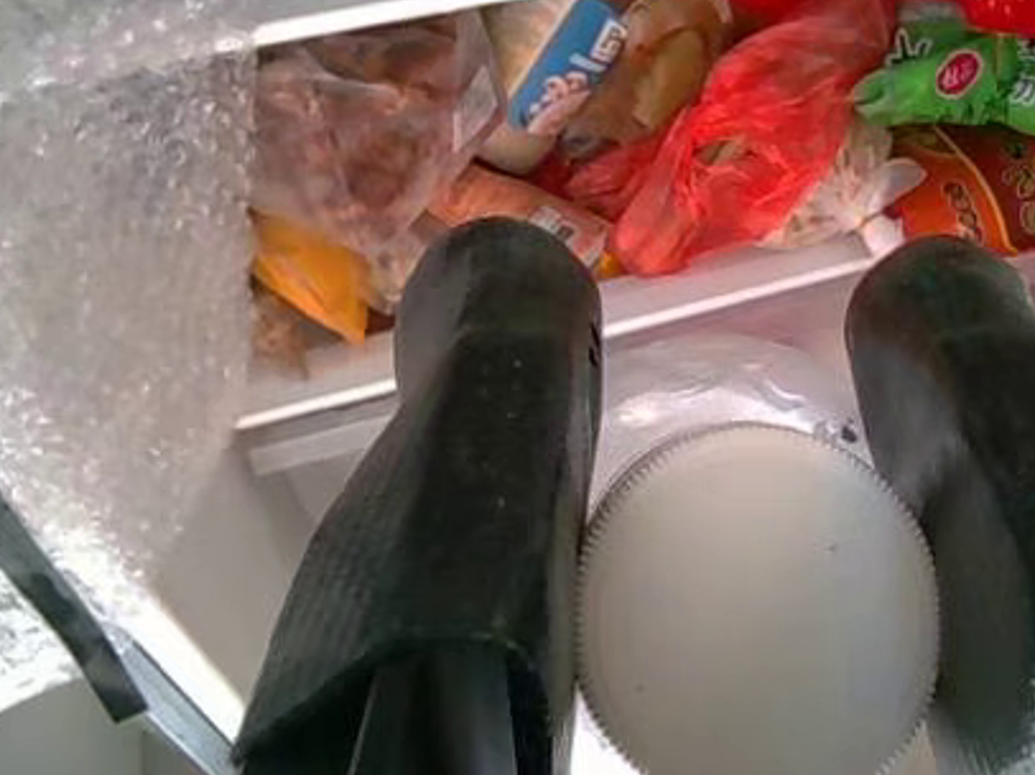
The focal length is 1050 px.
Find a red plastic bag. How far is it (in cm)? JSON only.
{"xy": [743, 156], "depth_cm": 53.4}
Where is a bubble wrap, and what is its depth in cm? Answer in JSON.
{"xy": [47, 62], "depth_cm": 24.9}
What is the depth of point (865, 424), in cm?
9.9
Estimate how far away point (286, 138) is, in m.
0.432
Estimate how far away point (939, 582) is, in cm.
7.6
